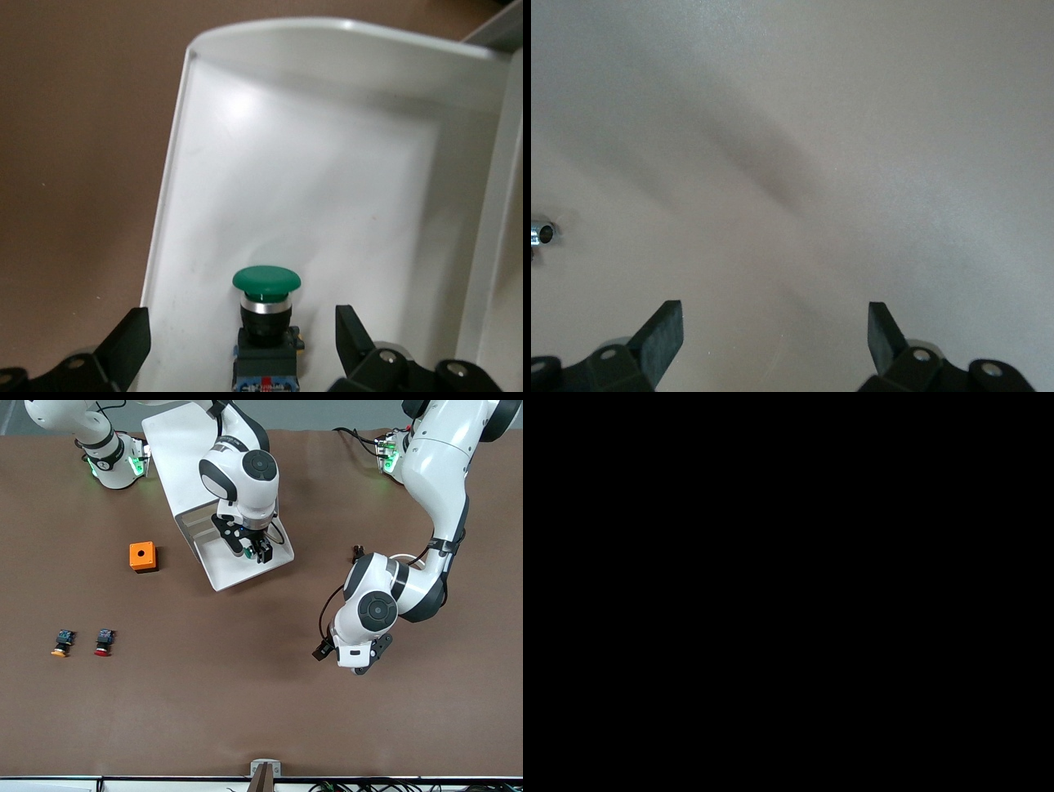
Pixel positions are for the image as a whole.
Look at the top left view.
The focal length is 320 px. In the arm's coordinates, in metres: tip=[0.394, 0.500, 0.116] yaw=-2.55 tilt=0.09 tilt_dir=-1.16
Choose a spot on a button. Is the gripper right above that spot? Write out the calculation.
Button: pixel (265, 325)
Where the gripper would land: (242, 309)
Error right in the image ≈ 0.012 m
Error up in the image ≈ -0.008 m
Image right, in the arm's axes = (cos(yaw), sin(yaw)) = (cos(-2.55), sin(-2.55)) = (-0.830, -0.558)
Image up, in the arm's axes = (-sin(yaw), cos(yaw)) = (0.558, -0.830)
Move = error right × image right + error up × image up = 0.012 × (-0.830, -0.558) + (-0.008) × (0.558, -0.830) = (-0.014, 0.000) m
New position = tip + move = (0.394, 0.500) + (-0.014, 0.000) = (0.380, 0.500) m
Length of the move = √((-0.014)² + 0.000²) = 0.014 m
Lined up (within 0.02 m)? 0.014 < 0.02, so yes
